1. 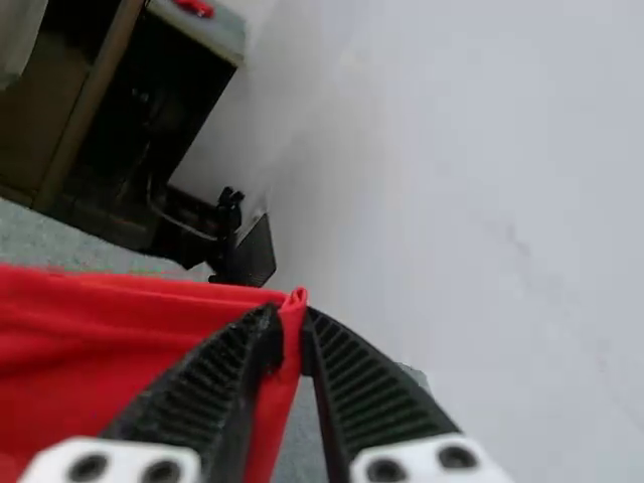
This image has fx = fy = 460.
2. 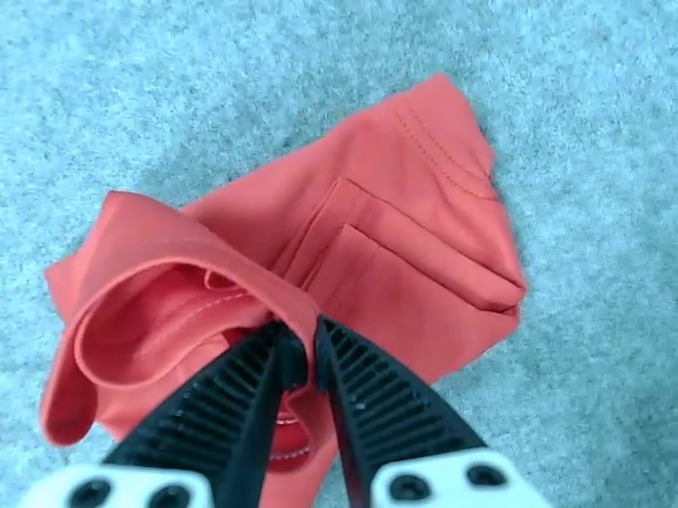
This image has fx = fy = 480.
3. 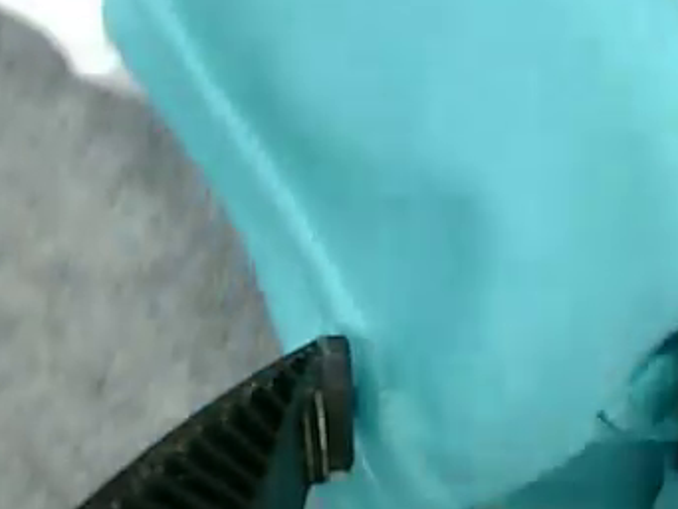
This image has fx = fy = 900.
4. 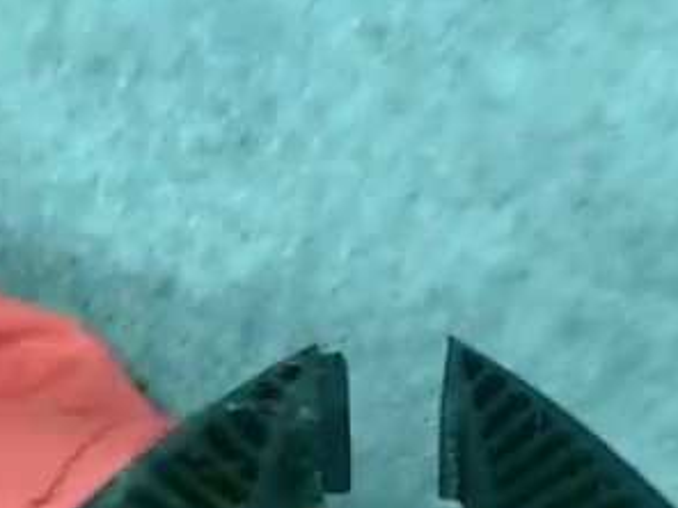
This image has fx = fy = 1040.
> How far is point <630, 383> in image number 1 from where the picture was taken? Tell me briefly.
Around 45.3 centimeters.
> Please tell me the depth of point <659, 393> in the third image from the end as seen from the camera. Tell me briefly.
Roughly 23.5 centimeters.
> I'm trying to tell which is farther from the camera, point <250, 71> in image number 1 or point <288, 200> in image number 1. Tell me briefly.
Point <250, 71> in image number 1, it's more distant.
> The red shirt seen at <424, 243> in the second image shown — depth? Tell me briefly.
The depth is 21.0 centimeters.
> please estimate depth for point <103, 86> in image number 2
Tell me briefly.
It's roughly 22.2 centimeters from the lens.
